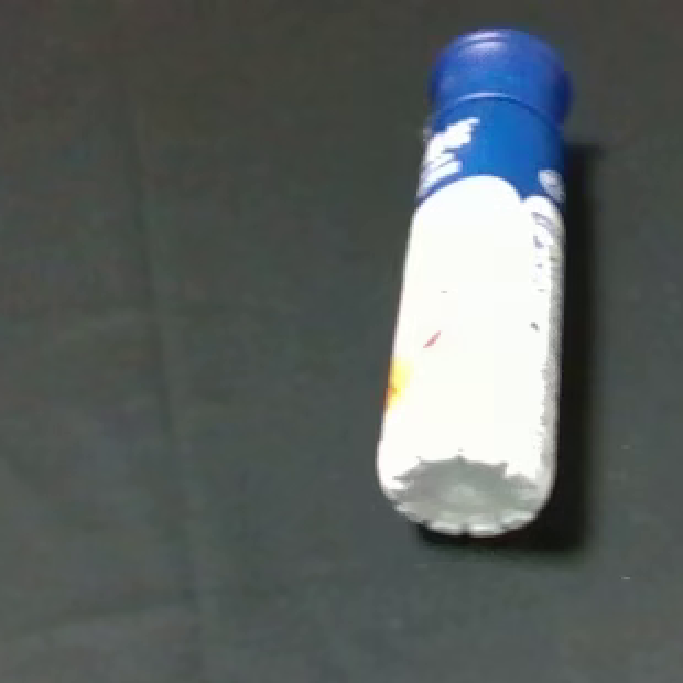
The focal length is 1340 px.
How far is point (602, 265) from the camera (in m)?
0.47
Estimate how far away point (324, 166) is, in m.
0.49
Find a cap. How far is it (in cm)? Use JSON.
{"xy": [485, 64], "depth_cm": 45.0}
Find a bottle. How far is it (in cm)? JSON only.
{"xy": [465, 452], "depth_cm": 37.0}
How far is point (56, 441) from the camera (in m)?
0.43
